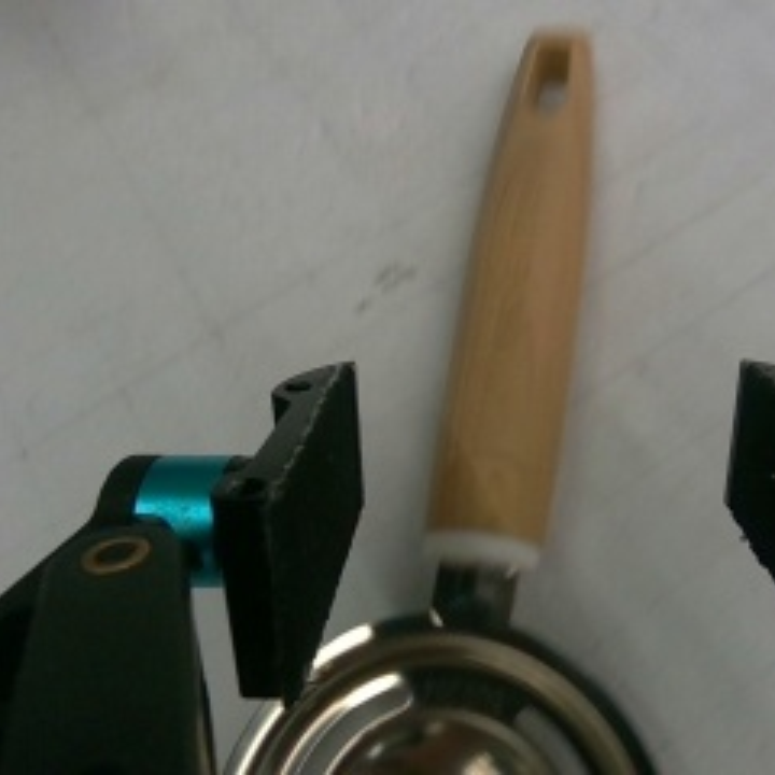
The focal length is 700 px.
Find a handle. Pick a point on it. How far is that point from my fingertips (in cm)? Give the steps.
Where the fingertips would meet: pixel (529, 427), depth ≈ 11.2 cm
Handle: pixel (515, 337), depth ≈ 12.9 cm
Ahead = object depth − fingertip depth = 12.9 − 11.2 = 1.7 cm
Right of the fingertips ≈ -0.1 cm
Down from the fingertips ≈ -1.6 cm
Distance = √(ahead² + right² + down²) = √(1.7² + (-0.1)² + (-1.6)²) = 2.3 cm
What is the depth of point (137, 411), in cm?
14.7
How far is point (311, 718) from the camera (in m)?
0.116
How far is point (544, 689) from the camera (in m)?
0.114
